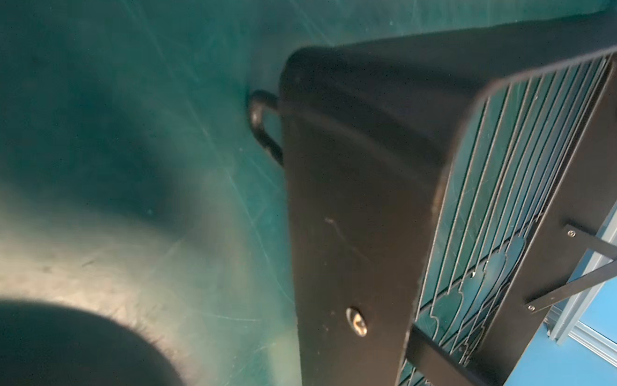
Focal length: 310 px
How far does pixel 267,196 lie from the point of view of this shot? 11.8 centimetres
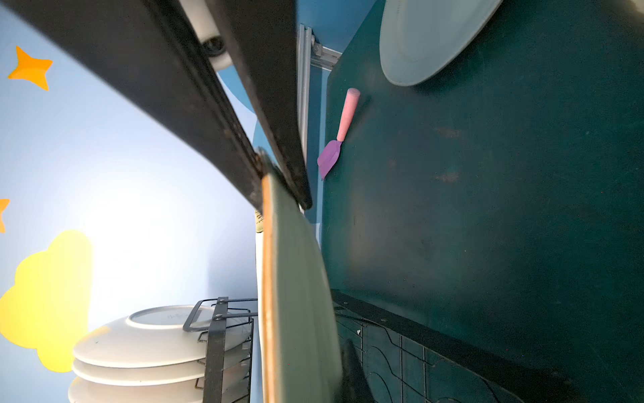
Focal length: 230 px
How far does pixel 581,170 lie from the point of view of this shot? 15.9 centimetres
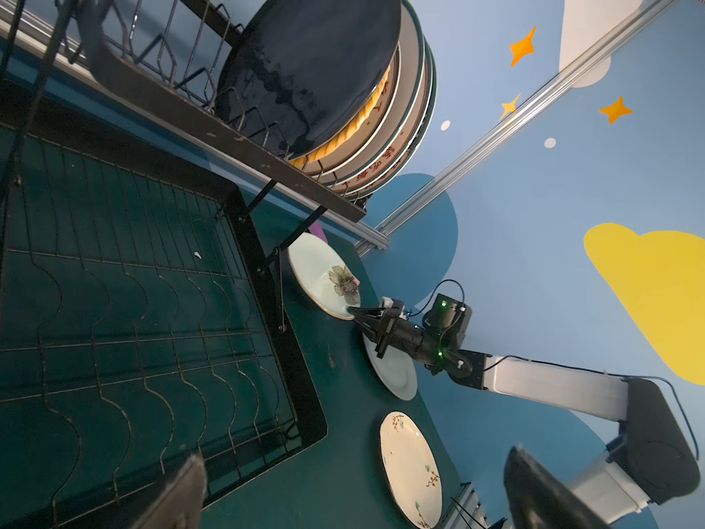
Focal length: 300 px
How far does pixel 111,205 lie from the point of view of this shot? 38.3 centimetres
